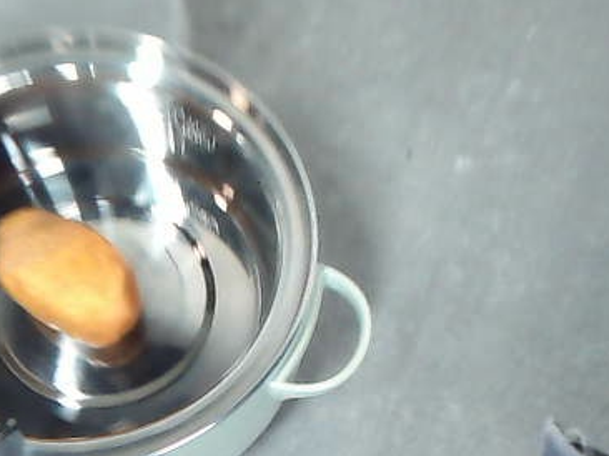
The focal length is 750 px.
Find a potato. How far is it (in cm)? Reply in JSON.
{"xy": [62, 275], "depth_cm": 39.7}
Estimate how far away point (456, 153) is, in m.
0.58
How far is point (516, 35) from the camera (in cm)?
62.7
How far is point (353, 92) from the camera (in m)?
0.59
